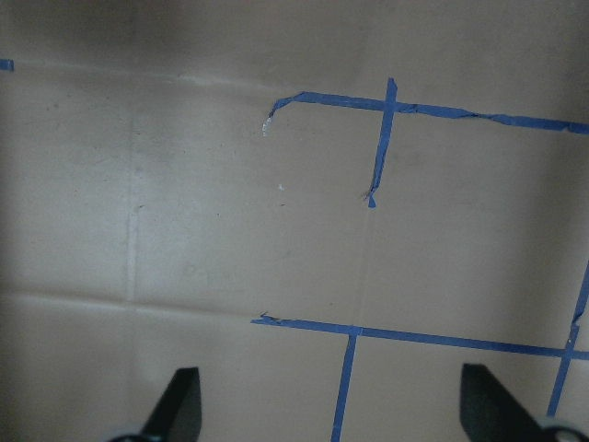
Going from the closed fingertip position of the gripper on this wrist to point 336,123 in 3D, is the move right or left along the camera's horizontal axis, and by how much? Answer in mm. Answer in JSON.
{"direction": "right", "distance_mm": 28}

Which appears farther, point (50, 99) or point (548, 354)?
point (548, 354)

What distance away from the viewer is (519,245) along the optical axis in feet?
1.470

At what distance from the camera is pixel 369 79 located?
1.363 feet

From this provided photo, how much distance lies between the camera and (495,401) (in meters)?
0.120

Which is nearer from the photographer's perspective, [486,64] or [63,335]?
[486,64]

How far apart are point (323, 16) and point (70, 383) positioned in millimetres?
487

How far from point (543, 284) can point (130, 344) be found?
458 mm

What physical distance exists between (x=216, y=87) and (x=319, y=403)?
36.5cm

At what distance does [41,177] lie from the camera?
44.3 cm

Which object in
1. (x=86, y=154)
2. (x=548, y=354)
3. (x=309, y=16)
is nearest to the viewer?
(x=309, y=16)

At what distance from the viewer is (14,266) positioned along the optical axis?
465 millimetres

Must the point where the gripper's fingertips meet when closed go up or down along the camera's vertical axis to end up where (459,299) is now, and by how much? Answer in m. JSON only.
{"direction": "down", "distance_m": 0.027}

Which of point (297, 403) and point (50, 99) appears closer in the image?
point (50, 99)

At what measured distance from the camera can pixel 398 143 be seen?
42.8 cm

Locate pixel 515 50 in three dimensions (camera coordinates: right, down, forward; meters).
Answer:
(0.209, -0.163, 0.407)

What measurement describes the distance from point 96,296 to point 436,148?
1.296ft

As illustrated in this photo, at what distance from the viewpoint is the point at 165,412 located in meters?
0.116

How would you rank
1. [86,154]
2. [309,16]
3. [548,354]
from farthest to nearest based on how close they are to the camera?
[548,354] → [86,154] → [309,16]

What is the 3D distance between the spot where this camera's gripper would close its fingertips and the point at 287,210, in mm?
294

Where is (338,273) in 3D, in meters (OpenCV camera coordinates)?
(0.045, 0.056, 0.459)

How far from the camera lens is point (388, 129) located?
1.395ft

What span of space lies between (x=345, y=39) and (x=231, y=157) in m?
0.159

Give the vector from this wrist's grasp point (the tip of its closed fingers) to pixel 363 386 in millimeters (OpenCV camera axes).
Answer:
(64, 130, 327)

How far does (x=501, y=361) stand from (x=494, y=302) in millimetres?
72

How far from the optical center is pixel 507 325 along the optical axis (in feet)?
1.535

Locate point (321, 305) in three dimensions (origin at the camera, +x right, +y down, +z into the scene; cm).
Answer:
(2.7, 9.2, 46.7)
